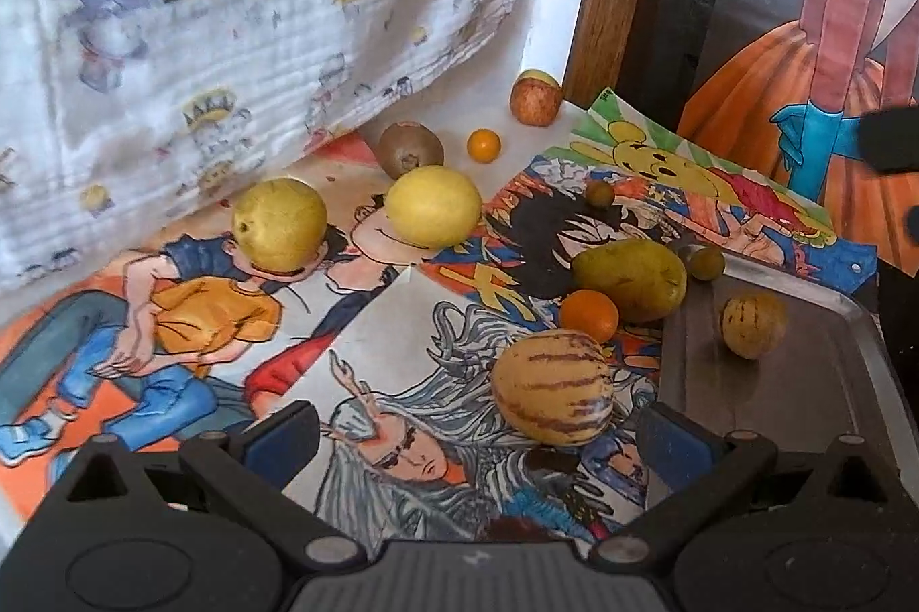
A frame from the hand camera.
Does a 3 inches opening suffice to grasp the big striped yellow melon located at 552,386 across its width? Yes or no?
Yes.
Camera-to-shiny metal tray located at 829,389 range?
10.8 inches.
